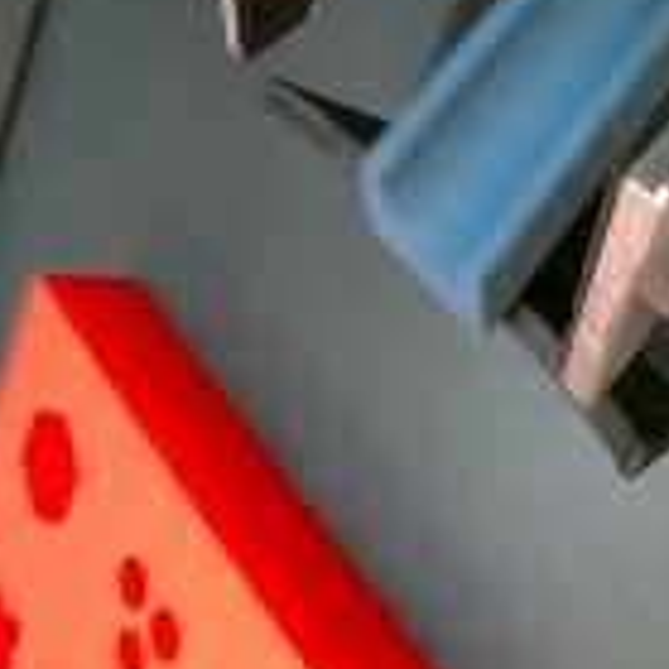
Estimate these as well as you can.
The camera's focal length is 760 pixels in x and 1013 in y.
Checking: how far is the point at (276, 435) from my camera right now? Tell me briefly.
Maybe 30.1 cm.
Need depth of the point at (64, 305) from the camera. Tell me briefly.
Its depth is about 30.2 cm.
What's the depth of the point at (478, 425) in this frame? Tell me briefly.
25.1 cm.
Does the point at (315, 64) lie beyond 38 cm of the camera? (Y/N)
N
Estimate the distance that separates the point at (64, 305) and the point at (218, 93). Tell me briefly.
The distance is about 9.0 cm.
